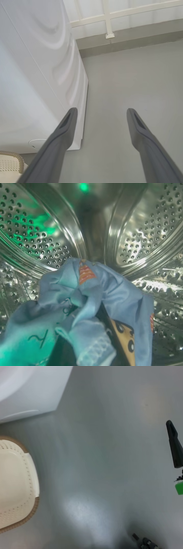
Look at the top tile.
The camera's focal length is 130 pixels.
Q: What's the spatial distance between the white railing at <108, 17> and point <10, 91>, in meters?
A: roughly 0.984 m
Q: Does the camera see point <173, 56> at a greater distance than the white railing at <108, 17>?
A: no
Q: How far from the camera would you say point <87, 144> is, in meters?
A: roughly 0.487 m
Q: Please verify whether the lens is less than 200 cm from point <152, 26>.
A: yes
